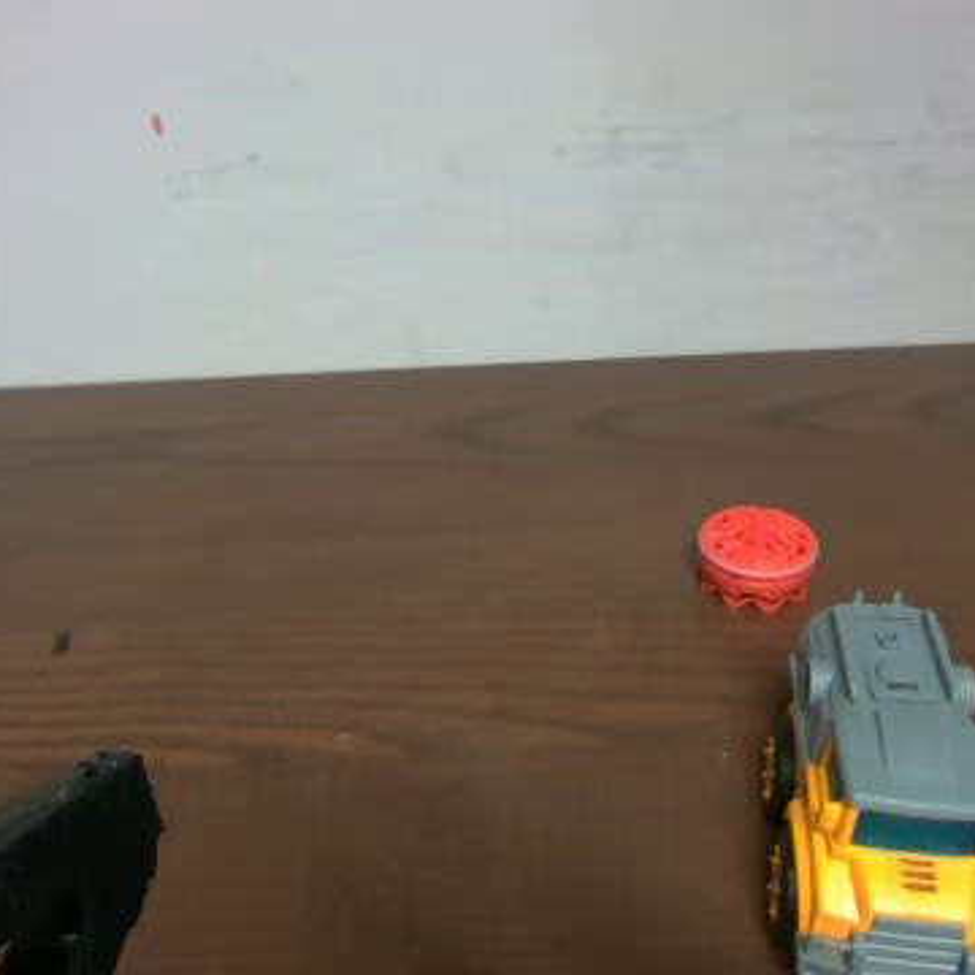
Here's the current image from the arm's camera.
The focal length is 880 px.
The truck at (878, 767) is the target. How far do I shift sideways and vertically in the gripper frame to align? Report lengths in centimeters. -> right by 8; down by 9
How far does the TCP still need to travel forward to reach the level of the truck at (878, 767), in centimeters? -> 10
